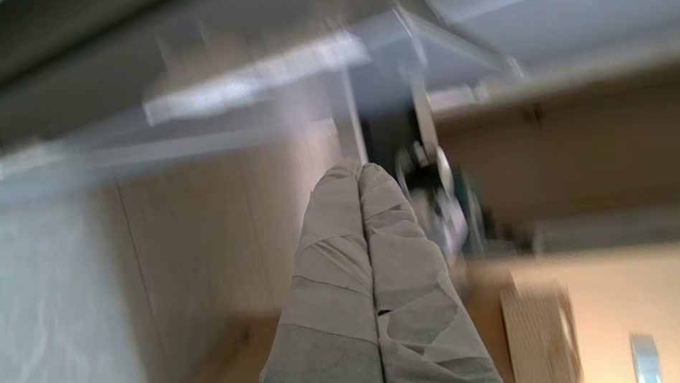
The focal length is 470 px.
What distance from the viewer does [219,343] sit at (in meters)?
1.682

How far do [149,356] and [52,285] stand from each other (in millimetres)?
376

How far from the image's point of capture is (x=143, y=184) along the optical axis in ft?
5.050

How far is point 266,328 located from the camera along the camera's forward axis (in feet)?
5.529

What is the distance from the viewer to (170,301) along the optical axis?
5.027ft

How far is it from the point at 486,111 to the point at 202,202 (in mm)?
1379

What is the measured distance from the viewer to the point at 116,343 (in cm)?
132.6

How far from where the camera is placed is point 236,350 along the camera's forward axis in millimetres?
1637

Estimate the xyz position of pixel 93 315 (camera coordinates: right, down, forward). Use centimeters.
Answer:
(-69.7, 34.8, 128.3)

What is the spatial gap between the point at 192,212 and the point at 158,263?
0.830 feet

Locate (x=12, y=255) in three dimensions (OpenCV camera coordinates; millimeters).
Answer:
(-823, 159, 1135)

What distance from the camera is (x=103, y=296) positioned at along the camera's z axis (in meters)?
1.324

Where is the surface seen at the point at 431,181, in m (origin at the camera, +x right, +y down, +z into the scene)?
(0.198, -0.023, 1.050)

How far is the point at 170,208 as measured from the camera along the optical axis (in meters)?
1.620

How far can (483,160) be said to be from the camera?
2.341 m
